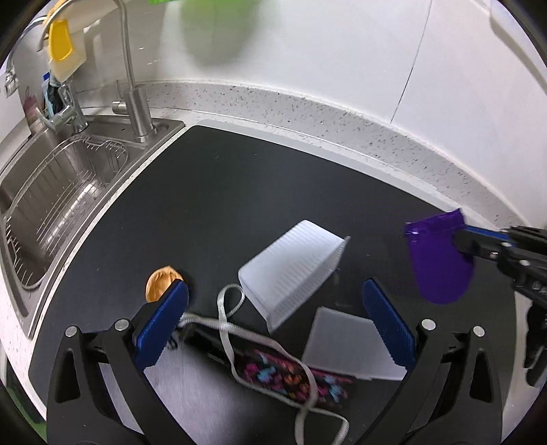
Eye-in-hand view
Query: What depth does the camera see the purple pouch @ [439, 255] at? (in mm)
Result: approx. 123 mm
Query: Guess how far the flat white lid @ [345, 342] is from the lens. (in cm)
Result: approx. 13.8 cm
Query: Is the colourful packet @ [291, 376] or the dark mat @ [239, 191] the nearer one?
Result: the colourful packet
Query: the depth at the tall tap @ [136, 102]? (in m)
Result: approx. 0.224 m
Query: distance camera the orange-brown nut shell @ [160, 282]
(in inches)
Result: approx. 5.7 in
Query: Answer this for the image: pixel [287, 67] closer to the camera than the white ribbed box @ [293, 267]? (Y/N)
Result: N
